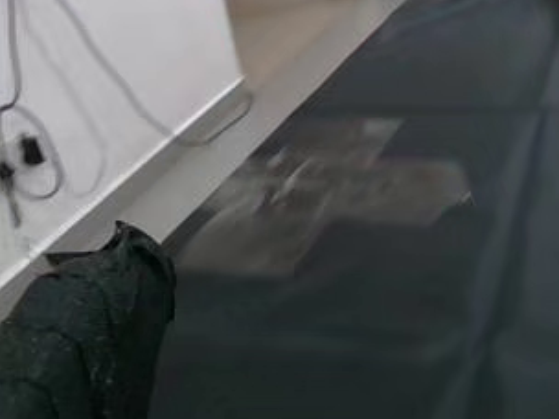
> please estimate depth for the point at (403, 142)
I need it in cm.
about 35.2 cm
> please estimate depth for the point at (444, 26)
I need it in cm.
about 50.7 cm
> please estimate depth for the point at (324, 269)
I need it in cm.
about 27.0 cm
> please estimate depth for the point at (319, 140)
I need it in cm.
about 37.5 cm
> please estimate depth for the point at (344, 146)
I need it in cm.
about 36.4 cm
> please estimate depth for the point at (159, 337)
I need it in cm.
about 9.9 cm
